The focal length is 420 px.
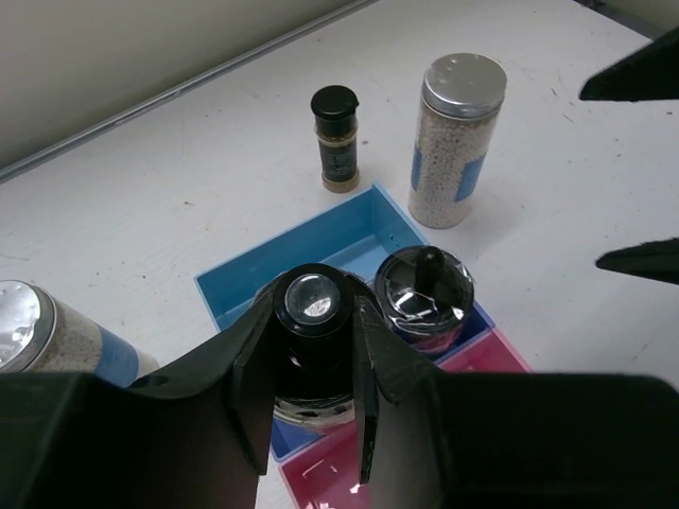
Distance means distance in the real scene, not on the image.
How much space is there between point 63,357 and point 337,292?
20.3 centimetres

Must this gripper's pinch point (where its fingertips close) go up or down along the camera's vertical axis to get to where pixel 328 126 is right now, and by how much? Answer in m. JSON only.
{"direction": "up", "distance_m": 0.131}

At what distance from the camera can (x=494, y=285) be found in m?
0.373

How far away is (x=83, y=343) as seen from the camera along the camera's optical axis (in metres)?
0.259

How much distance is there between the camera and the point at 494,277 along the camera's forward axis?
0.377 m

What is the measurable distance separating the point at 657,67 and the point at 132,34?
0.544 meters

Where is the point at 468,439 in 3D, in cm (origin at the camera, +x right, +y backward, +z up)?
(1.1, -3.4, -1.5)

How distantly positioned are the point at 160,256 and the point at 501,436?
1.404ft

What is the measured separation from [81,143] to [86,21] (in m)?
0.138

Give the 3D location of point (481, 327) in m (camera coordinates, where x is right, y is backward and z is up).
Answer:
(0.102, -0.283, -0.047)

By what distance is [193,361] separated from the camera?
8.6cm

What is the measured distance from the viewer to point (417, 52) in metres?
0.542

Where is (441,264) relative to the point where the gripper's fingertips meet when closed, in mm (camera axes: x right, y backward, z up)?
(65, -75, 13)

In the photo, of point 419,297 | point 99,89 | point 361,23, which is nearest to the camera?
point 419,297

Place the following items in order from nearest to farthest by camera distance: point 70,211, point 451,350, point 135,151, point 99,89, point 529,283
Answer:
point 451,350
point 529,283
point 70,211
point 135,151
point 99,89

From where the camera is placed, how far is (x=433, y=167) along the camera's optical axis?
339 mm

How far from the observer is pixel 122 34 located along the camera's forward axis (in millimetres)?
500

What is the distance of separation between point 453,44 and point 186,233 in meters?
0.420

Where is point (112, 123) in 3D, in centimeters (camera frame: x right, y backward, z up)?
(-28.1, -53.1, 17.4)

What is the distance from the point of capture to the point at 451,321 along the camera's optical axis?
0.797 ft

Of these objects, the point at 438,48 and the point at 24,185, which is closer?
the point at 24,185

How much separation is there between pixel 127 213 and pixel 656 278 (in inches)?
17.86

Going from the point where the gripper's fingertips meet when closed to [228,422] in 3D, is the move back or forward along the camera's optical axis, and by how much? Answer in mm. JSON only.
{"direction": "back", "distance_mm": 73}

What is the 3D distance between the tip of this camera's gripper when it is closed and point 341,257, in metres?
0.245

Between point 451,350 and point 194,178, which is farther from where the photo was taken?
point 194,178

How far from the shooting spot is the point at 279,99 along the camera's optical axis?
518 millimetres

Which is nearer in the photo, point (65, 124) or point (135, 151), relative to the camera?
point (135, 151)
